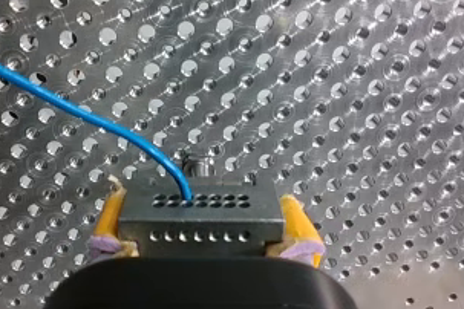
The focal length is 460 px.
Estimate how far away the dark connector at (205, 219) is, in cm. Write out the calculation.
Actual span ≈ 4.7 cm
Opposite edges: (119, 213), (283, 226)
Apparent span = √((283 − 119)² + (226 − 213)²) = 165 px
Depth = focal length × actual span ÷ apparent span = 460 × 4.7 ÷ 165 = 13.1 cm
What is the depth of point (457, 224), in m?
0.293
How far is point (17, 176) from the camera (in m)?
0.268
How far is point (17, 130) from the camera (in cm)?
25.5
